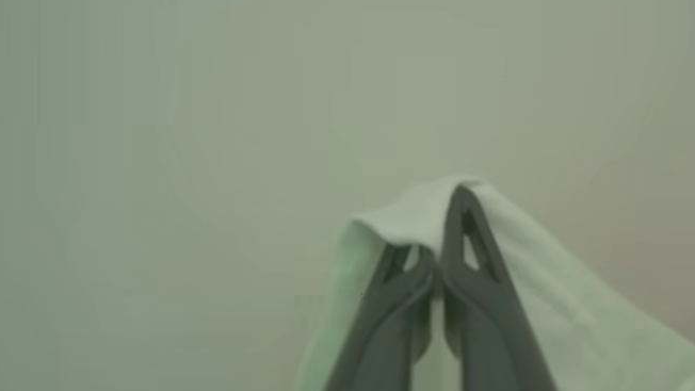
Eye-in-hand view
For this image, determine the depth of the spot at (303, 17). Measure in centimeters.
around 25.1 centimeters

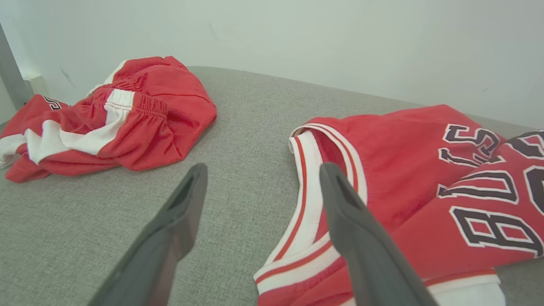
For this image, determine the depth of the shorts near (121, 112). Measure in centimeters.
around 22.3 centimeters

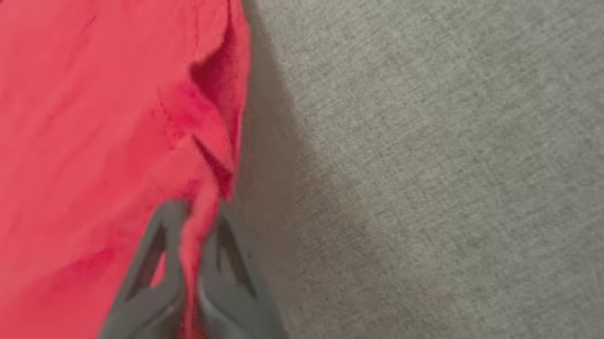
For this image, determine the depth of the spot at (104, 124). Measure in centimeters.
around 19.7 centimeters

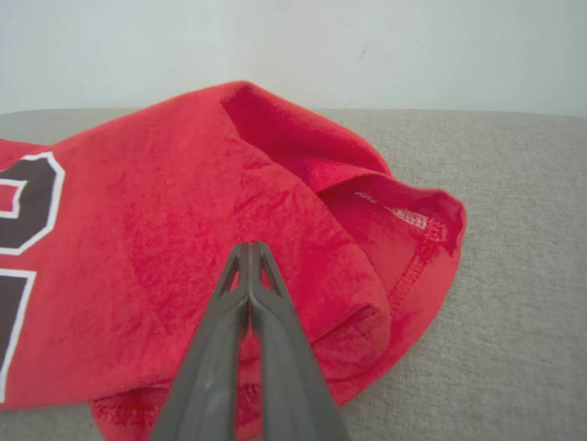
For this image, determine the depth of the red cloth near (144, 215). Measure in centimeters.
around 11.0 centimeters

